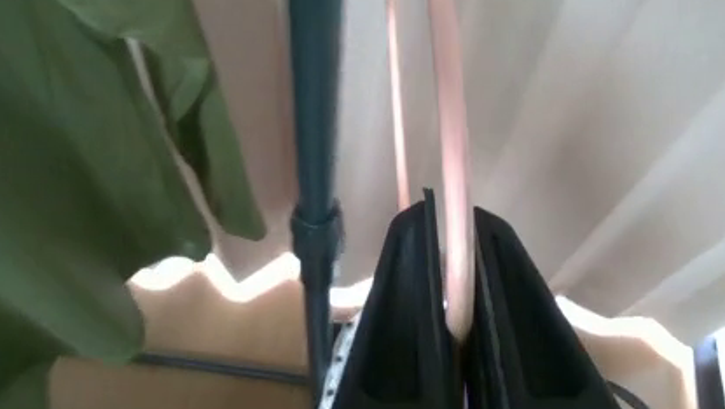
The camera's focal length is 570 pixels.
[INFO] depth at the spot at pixel column 598, row 158 (m): 0.745
[INFO] the spot at pixel column 262, row 154 depth (m): 0.819
[INFO] camera-nearest of the spot at pixel column 517, row 74 and the spot at pixel column 577, row 182: spot at pixel column 517, row 74
[INFO] viewer distance to the spot at pixel column 657, row 117 (m): 0.657
[INFO] Distance (the spot at pixel column 517, row 74, the spot at pixel column 552, row 44) (m): 0.053
[INFO] the spot at pixel column 552, row 44 range from camera (m): 0.580
